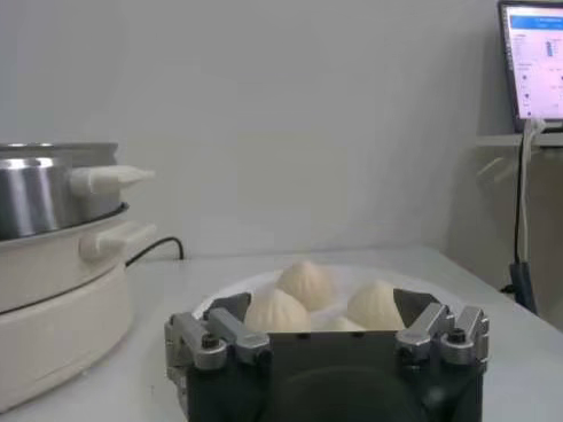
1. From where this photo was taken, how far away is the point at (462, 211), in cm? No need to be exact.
Approx. 76 centimeters.
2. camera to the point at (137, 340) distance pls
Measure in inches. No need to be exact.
Approx. 18 inches.
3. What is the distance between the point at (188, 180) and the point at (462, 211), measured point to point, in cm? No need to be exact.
Approx. 56 centimeters.
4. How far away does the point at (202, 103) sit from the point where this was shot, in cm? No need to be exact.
Approx. 71 centimeters.
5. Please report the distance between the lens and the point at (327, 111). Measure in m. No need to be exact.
Approx. 0.72 meters.
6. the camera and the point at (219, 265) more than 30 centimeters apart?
Yes.
